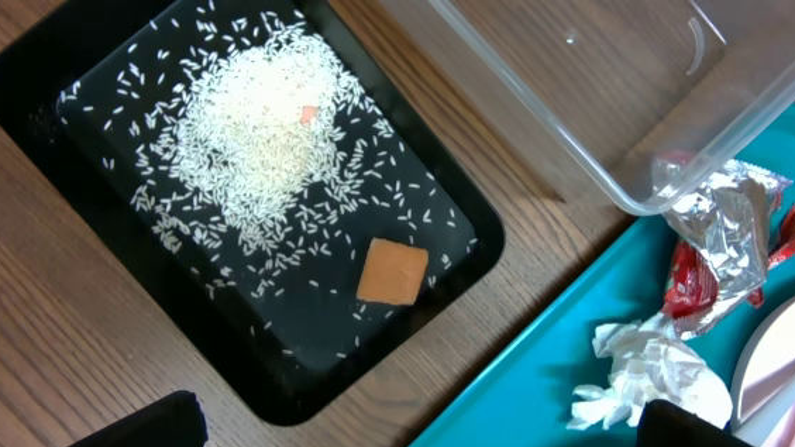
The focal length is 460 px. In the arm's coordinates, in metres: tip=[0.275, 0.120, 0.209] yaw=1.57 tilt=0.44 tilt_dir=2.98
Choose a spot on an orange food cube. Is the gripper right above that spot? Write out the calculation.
Orange food cube: at (396, 261)
Spot straight below the gripper: (396, 301)
Error right in the image ~ 0.000 m
Error up in the image ~ 0.025 m
Image right, in the arm's axes = (cos(yaw), sin(yaw)) = (cos(1.57), sin(1.57)) = (0.001, 1.000)
Image up, in the arm's axes = (-sin(yaw), cos(yaw)) = (-1.000, 0.001)
Move = error right * image right + error up * image up = 0.000 * (0.001, 1.000) + 0.025 * (-1.000, 0.001) = (-0.025, 0.000) m
New position = tip + move = (0.275, 0.120) + (-0.025, 0.000) = (0.250, 0.120) m
Distance to move = sqrt((-0.025)**2 + 0.000**2) = 0.025 m
Lined up (within 0.02 m)? 0.025 >= 0.02, so no
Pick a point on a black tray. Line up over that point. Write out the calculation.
Black tray: at (89, 27)
Spot straight below the gripper: (396, 301)
Error right in the image ~ -0.185 m
Error up in the image ~ 0.163 m
Image right, in the arm's axes = (cos(yaw), sin(yaw)) = (cos(1.57), sin(1.57)) = (0.001, 1.000)
Image up, in the arm's axes = (-sin(yaw), cos(yaw)) = (-1.000, 0.001)
Move = error right * image right + error up * image up = -0.185 * (0.001, 1.000) + 0.163 * (-1.000, 0.001) = (-0.163, -0.185) m
New position = tip + move = (0.275, 0.120) + (-0.163, -0.185) = (0.112, -0.065) m
Distance to move = sqrt((-0.163)**2 + (-0.185)**2) = 0.247 m
Already lined up (within 0.02 m)? 0.247 >= 0.02, so no
